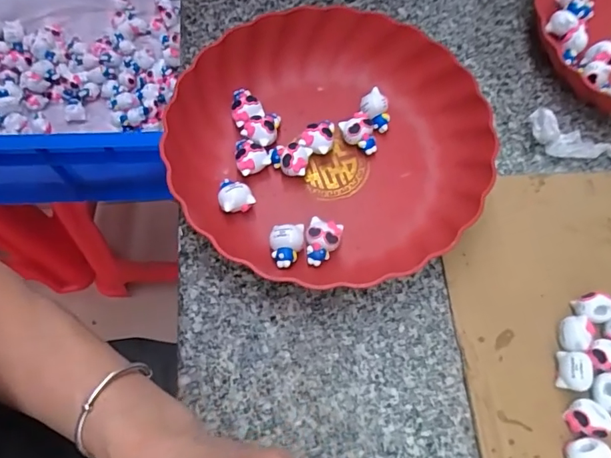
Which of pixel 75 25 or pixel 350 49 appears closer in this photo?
pixel 350 49

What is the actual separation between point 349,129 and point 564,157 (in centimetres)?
18.6

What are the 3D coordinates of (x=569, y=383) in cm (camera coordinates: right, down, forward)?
(17.7, 10.3, 31.3)

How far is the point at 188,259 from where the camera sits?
0.369m

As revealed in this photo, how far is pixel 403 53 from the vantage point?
0.413 m

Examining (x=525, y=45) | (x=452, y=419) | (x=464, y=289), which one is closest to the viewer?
(x=452, y=419)

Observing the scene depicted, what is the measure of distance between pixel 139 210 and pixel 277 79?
0.903 metres

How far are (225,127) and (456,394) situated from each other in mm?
280

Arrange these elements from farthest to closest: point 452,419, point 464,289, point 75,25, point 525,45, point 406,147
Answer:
point 75,25, point 525,45, point 406,147, point 464,289, point 452,419

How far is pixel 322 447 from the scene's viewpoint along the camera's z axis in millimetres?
315

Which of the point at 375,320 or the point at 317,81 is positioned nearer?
the point at 375,320

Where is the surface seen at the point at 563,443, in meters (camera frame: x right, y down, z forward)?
(0.172, 0.143, 0.311)

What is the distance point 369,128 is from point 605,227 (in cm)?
20.7

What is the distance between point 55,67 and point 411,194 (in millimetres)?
550

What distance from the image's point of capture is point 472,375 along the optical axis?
0.328 meters

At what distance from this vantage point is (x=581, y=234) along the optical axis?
0.380 metres

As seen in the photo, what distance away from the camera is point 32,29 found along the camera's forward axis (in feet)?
2.398

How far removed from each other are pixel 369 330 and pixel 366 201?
105mm

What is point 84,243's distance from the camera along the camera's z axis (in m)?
0.953

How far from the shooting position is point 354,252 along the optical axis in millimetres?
366

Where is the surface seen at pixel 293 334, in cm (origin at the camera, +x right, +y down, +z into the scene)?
(-0.8, 7.7, 34.6)

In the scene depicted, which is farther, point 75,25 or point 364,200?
point 75,25

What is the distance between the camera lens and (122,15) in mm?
744
